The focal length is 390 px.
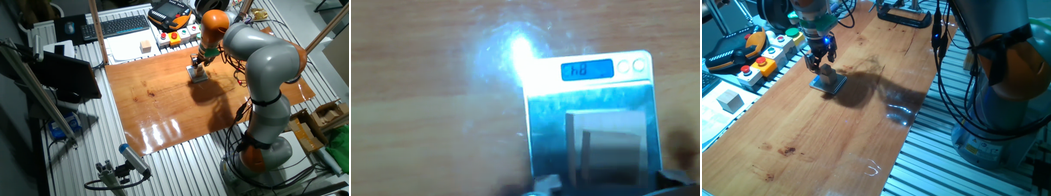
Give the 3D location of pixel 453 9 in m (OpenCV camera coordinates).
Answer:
(-0.060, -0.074, 0.329)

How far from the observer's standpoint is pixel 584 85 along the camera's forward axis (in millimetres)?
313

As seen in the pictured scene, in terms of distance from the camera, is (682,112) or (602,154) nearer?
(602,154)

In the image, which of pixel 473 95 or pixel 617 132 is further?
pixel 473 95

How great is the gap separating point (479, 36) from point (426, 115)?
0.079 m

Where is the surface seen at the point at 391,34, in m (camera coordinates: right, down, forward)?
(-0.111, -0.053, 0.329)

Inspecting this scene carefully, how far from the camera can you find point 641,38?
326 mm

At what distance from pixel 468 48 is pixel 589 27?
10.3 cm

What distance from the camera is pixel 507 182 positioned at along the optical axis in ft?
1.064

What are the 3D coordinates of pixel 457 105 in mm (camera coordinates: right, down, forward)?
(-56, 6, 326)

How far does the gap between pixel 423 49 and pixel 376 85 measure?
49 millimetres

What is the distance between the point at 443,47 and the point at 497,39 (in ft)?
0.150

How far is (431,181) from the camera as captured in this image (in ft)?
1.065

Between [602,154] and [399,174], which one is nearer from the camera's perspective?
[602,154]

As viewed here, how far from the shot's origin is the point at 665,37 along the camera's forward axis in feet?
1.069

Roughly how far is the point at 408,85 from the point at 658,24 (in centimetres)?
21.5

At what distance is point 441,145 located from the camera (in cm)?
32.5

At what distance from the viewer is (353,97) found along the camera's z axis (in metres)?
0.327

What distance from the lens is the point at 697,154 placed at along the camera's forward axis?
1.060 feet

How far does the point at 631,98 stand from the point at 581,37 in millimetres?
66

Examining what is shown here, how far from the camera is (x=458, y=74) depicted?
0.327 metres
